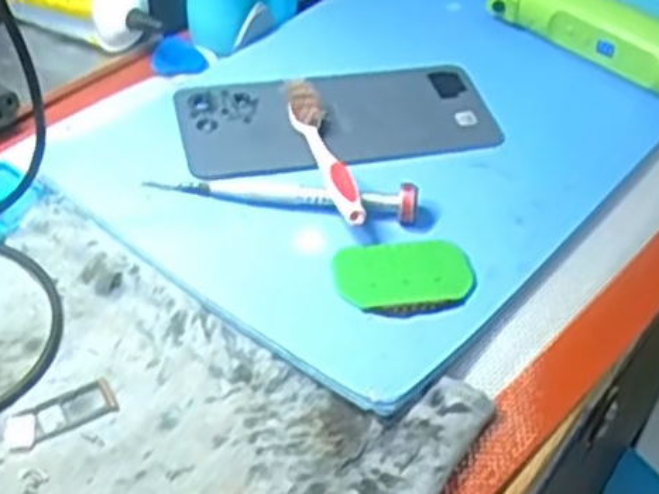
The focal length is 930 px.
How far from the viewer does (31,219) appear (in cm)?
39.9

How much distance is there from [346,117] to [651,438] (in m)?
0.960

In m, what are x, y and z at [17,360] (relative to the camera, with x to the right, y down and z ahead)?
(-0.120, 0.044, 0.358)

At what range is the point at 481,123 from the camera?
0.470m

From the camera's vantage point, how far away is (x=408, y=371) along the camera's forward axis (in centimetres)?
34.5

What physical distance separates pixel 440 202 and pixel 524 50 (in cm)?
14.8

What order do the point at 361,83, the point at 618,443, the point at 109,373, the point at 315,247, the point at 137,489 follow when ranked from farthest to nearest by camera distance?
the point at 618,443 → the point at 361,83 → the point at 315,247 → the point at 109,373 → the point at 137,489

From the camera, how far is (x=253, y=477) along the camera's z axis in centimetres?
32.4

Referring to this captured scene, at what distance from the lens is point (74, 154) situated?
0.428m

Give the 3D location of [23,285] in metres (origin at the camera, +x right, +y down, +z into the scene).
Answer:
(-0.126, 0.016, 0.381)

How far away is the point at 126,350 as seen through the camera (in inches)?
14.29

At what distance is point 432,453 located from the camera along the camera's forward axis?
1.077 ft

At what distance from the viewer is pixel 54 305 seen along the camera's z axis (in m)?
0.376

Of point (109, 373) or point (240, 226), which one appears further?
point (240, 226)

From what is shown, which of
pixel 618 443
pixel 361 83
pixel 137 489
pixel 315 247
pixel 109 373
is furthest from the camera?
pixel 618 443

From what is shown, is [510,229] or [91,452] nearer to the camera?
[91,452]

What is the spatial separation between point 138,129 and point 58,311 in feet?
0.374

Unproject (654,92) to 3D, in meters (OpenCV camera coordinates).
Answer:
(0.170, -0.081, 0.489)

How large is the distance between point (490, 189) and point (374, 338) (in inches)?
4.57

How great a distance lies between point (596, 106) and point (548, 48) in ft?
0.178

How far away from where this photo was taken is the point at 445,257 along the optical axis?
397mm

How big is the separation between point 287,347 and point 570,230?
14.5 centimetres
